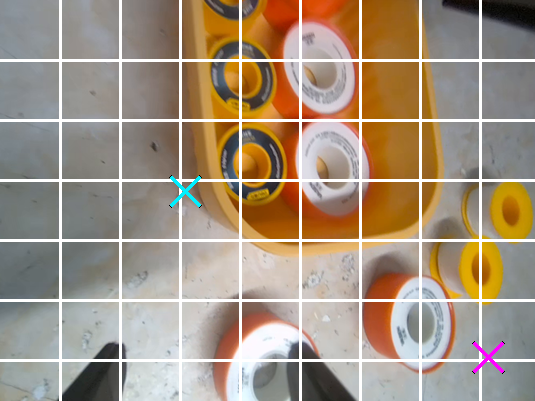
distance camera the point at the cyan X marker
Approx. 185 mm
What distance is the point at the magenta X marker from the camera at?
Approx. 319 mm
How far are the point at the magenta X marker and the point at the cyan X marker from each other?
Approx. 339 mm
